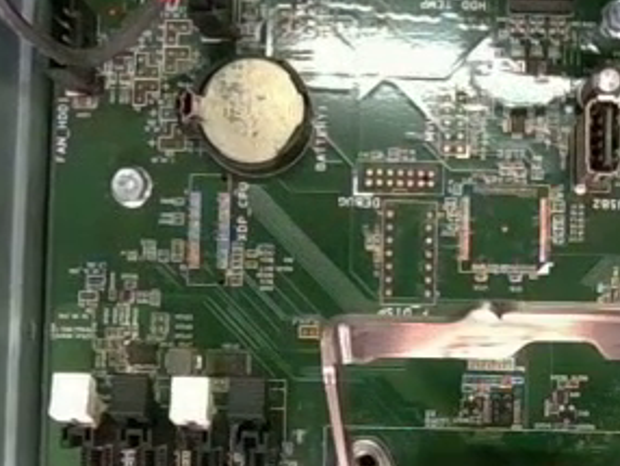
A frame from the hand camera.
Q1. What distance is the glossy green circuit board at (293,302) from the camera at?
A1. 168 mm

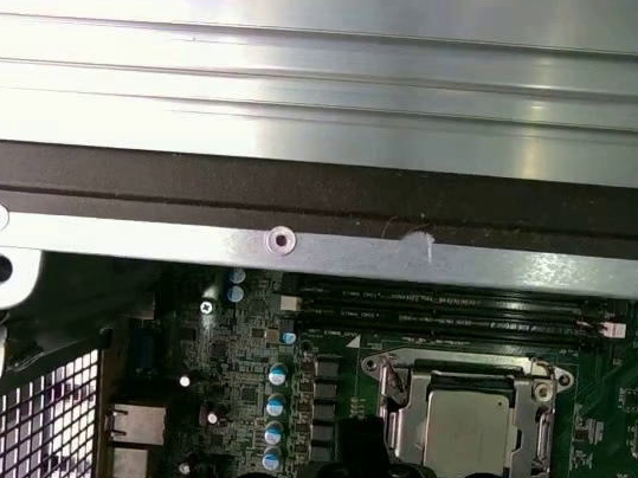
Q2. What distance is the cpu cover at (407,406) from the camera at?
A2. 221 mm

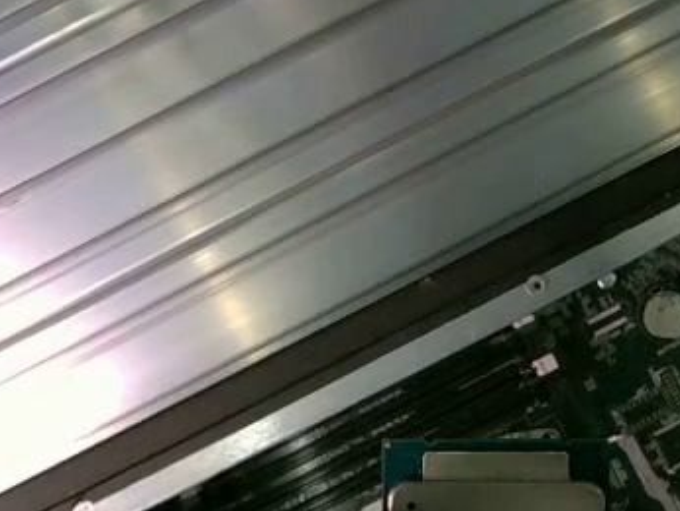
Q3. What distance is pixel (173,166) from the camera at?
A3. 380 mm

